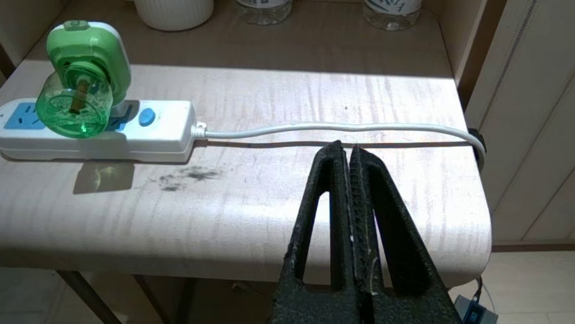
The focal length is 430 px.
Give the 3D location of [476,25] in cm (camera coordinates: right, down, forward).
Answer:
(17.2, -12.4, 38.6)

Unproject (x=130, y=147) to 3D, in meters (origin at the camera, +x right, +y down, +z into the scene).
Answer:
(-0.131, -0.011, 0.366)

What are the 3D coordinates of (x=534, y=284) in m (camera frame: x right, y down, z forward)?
(0.648, 0.322, 1.079)

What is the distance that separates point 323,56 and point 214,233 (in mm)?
247

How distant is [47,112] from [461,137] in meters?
0.328

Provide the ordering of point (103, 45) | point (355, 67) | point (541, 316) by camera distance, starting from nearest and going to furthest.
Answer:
point (103, 45), point (355, 67), point (541, 316)

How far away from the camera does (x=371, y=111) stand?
415 millimetres

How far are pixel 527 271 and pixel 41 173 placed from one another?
1.158m

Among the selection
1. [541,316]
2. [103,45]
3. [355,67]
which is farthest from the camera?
[541,316]

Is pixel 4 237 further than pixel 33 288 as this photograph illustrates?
No

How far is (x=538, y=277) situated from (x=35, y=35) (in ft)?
3.954

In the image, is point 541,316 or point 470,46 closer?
point 470,46

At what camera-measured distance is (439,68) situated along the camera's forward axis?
457 mm

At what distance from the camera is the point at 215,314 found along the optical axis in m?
1.055

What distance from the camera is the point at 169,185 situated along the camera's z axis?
0.361 meters

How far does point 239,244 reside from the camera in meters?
0.335

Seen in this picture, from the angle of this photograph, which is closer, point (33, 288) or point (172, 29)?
point (172, 29)

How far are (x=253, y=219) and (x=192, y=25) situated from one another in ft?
0.954

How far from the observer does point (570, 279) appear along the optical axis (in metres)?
1.082

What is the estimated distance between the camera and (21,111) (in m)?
0.385

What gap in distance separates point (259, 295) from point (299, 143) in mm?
779

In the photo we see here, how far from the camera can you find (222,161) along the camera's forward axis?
37.6 cm

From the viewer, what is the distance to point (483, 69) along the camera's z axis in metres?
0.413
